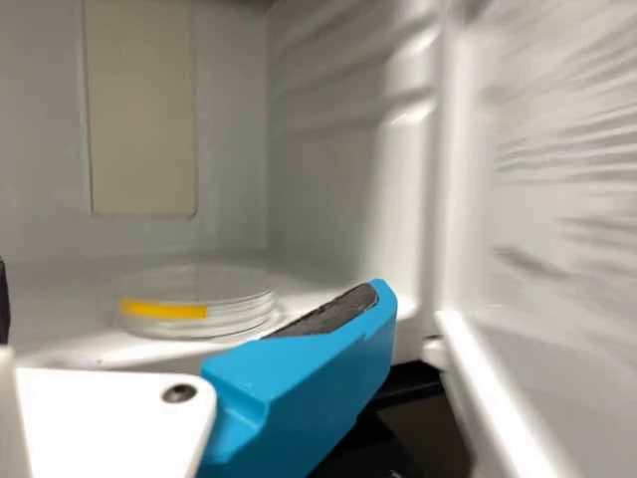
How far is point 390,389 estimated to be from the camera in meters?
0.28

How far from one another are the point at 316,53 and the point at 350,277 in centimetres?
19.9

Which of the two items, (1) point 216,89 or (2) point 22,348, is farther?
(1) point 216,89

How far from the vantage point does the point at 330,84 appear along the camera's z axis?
14.84 inches

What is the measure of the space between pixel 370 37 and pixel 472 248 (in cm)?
17.2

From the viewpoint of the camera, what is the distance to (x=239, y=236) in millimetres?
483

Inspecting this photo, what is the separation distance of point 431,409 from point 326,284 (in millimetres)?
116

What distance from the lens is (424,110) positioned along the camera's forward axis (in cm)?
28.4

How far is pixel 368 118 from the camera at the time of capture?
33.2cm

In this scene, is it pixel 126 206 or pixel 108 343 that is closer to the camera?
pixel 108 343

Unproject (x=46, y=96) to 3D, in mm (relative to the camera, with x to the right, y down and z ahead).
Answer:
(-234, -122, 388)

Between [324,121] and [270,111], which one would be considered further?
[270,111]

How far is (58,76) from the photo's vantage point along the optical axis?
15.31 inches

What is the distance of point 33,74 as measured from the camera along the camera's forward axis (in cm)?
38.2

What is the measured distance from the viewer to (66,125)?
39.7cm

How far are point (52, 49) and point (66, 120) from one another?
0.06 m

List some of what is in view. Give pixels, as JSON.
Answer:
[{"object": "small yellow strip", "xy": [164, 310]}, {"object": "petri dish", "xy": [200, 304]}]

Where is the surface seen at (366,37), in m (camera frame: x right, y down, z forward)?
(0.036, -0.148, 0.332)
